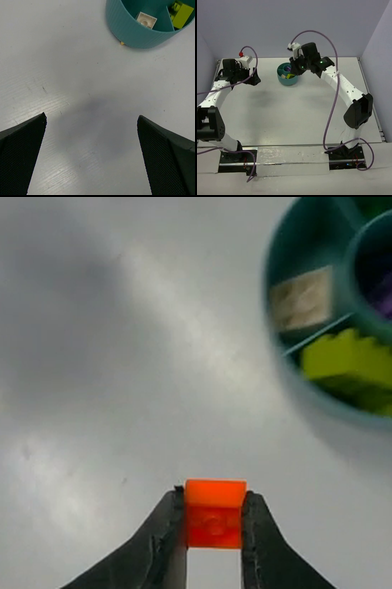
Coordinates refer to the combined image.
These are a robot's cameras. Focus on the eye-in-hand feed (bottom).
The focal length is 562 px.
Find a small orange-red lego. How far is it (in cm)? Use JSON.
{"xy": [214, 511], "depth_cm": 13.7}
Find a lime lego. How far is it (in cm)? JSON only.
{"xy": [362, 367], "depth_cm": 28.2}
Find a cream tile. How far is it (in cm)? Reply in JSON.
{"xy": [300, 299], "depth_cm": 32.8}
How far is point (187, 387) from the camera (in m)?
0.395
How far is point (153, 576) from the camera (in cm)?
8.9
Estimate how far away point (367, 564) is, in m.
0.379
